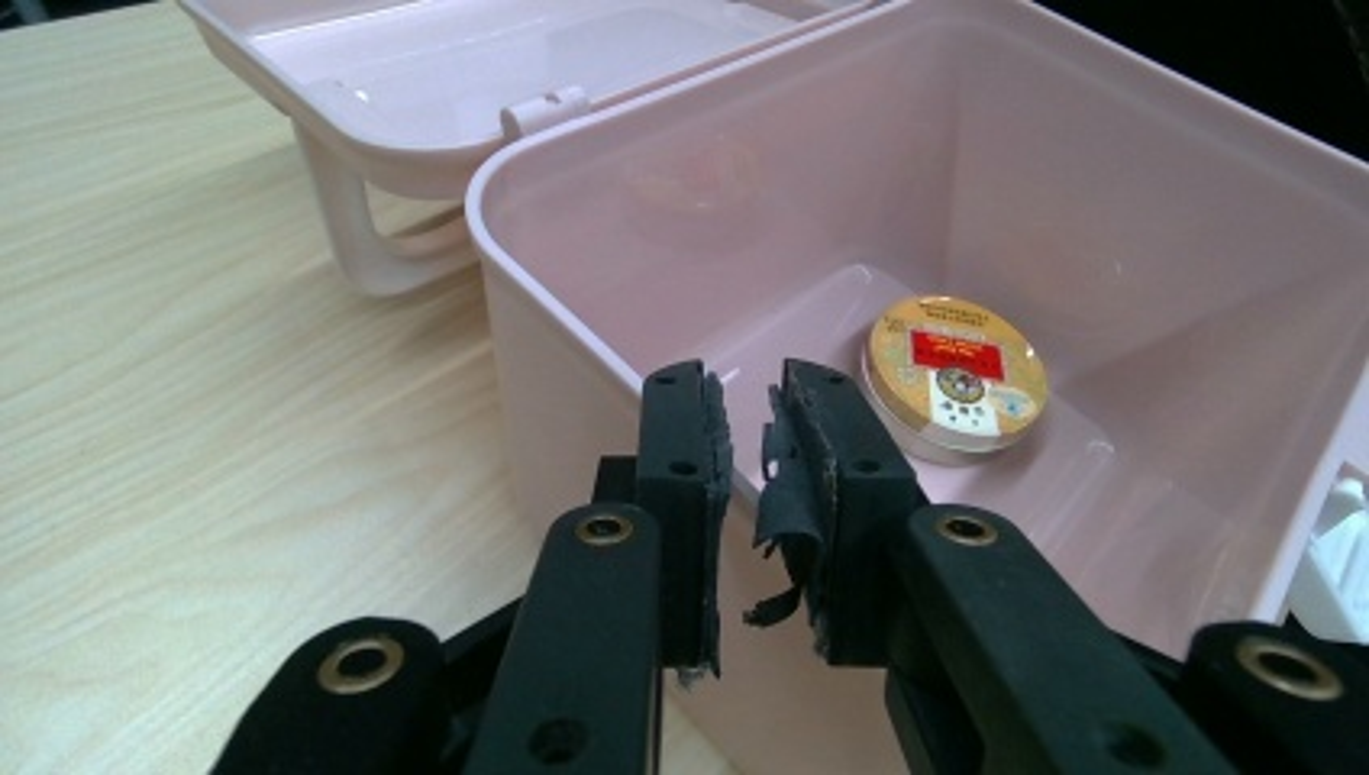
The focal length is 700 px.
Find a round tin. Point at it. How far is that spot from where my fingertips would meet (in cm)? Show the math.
Where the fingertips would meet: pixel (748, 427), depth ≈ 11.2 cm
Round tin: pixel (957, 392), depth ≈ 25.9 cm
Ahead = object depth - fingertip depth = 25.9 - 11.2 = 14.7 cm
Right of the fingertips ≈ 9.2 cm
Down from the fingertips ≈ -0.4 cm
Distance = sqrt(ahead^2 + right^2 + down^2) = sqrt(14.7^2 + 9.2^2 + (-0.4)^2) = 17.3 cm
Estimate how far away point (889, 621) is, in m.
0.077
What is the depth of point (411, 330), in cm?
27.8
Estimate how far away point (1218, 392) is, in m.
0.245
